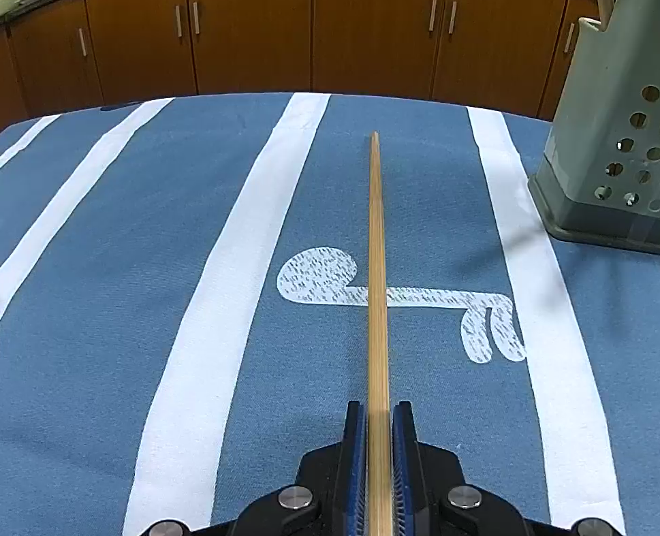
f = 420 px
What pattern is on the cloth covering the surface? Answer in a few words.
White stripes and a curled motif

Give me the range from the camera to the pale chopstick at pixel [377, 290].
158mm

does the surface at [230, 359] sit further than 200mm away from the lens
No

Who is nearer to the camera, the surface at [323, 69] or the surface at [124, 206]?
The surface at [124, 206]

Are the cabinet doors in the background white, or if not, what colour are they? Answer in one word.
Brown

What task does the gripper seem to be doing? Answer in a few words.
Moving a chopstick, perhaps to a holder

